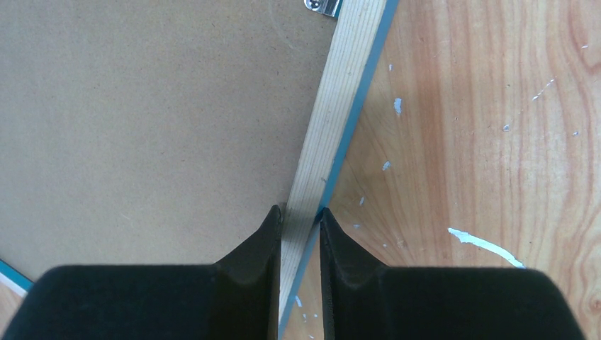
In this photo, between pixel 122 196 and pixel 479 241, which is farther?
pixel 122 196

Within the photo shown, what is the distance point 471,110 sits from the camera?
11.4 cm

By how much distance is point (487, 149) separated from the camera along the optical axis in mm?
116

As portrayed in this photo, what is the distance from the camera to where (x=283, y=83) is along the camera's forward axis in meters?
0.13

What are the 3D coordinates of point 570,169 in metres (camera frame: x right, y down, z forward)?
(0.095, -0.001, 0.108)

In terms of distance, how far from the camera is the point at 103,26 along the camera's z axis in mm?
155

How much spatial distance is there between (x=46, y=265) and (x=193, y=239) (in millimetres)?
186

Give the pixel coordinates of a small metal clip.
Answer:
[322, 6]

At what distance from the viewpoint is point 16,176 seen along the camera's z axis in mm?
236

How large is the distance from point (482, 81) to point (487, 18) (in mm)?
21

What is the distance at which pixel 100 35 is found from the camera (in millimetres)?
158

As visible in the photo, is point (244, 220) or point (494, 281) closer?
point (494, 281)

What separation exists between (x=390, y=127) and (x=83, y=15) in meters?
0.17

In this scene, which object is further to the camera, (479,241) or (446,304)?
(479,241)

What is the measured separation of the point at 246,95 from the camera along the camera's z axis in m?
0.14

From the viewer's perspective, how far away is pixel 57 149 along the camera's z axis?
0.20 metres

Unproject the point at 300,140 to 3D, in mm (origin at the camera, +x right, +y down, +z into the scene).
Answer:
(-3, -14, 136)

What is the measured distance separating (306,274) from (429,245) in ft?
0.23
